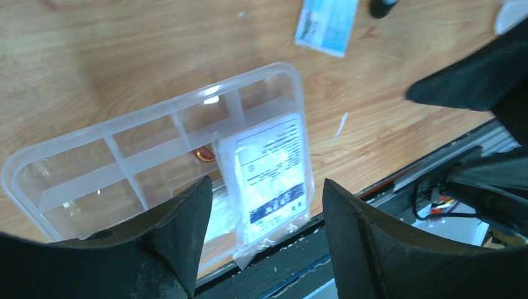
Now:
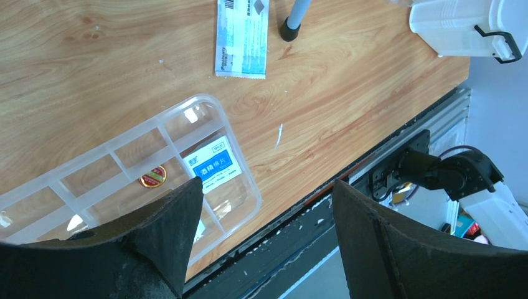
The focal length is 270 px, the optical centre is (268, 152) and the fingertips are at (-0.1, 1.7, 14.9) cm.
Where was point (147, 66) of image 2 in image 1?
[226, 17]
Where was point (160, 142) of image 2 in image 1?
[224, 111]
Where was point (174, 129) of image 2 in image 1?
[241, 99]
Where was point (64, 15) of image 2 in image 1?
out of view
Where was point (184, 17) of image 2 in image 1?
out of view
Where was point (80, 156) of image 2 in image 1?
[136, 111]
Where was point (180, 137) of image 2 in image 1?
[246, 109]
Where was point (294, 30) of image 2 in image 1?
[388, 6]
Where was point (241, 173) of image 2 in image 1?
[303, 159]
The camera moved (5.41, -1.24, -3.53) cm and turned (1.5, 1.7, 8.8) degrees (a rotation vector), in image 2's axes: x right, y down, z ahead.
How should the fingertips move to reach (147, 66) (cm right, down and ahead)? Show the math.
In image 1: (226, 17)
Lens distortion: small
Without the rotation = (226, 17) rotated by (-1.5, -1.7, -8.8) degrees = (199, 33)
Parallax in x = 199 - 147 = 52 px
Pixels from centre = 199 - 268 = -69 px
Depth = (focal length · move right - pixels from centre · move ahead) / parallax = (270 · 5.41 - (-69) · (-3.53)) / 52 = (1460.7 - 243.57) / 52 = 1217.13 / 52 = 23.4 cm
Right of the camera = (x - centre x) · depth / focal length = (147 - 268) · 23.4 / 270 = -10.5 cm
Down from the camera = (y - centre y) · depth / focal length = (66 - 152) · 23.4 / 270 = -7.5 cm
From the fingertips = (right, down, depth) - fingertips = (-10.5, -7.5, 23.4) - (-0.1, 1.7, 14.9) = (-10.4, -9.2, 8.5) cm
Between the fingers? no
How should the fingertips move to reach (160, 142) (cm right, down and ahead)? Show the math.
In image 1: (224, 111)
Lens distortion: small
Without the rotation = (224, 111) rotated by (-1.5, -1.7, -8.8) degrees = (211, 126)
Parallax in x = 211 - 160 = 51 px
Pixels from centre = 211 - 268 = -57 px
Depth = (focal length · move right - pixels from centre · move ahead) / parallax = (270 · 5.41 - (-57) · (-3.53)) / 51 = (1460.7 - 201.21) / 51 = 1259.49 / 51 = 24.7 cm
Right of the camera = (x - centre x) · depth / focal length = (160 - 268) · 24.7 / 270 = -9.9 cm
Down from the camera = (y - centre y) · depth / focal length = (142 - 152) · 24.7 / 270 = -0.9 cm
From the fingertips = (right, down, depth) - fingertips = (-9.9, -0.9, 24.7) - (-0.1, 1.7, 14.9) = (-9.8, -2.6, 9.8) cm
Between the fingers? no
